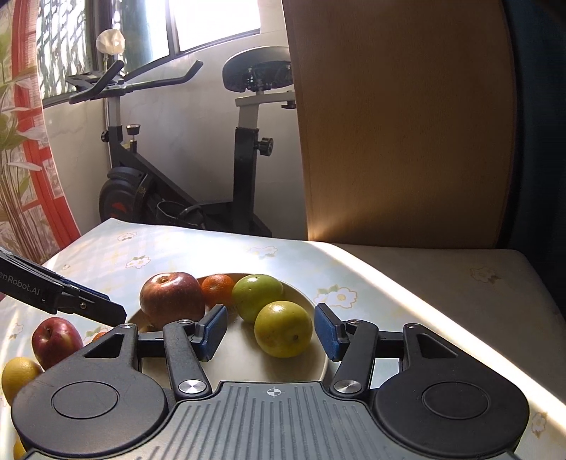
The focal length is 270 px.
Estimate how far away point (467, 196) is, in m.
0.287
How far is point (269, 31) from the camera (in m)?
0.715
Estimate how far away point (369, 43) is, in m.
0.234
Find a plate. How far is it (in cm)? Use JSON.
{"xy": [238, 360], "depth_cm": 21.0}
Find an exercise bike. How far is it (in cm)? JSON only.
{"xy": [136, 192], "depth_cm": 88.7}
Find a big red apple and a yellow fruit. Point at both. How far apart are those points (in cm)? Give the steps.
Big red apple: pixel (169, 297), depth ≈ 21.4 cm
Yellow fruit: pixel (283, 326), depth ≈ 18.9 cm
Difference in the image plane ≈ 9.8 cm
Depth difference = 21.4 - 18.9 = 2.5 cm
Total distance = √(difference in the image plane² + depth difference²) = √(9.8² + 2.5²) = 10.1 cm
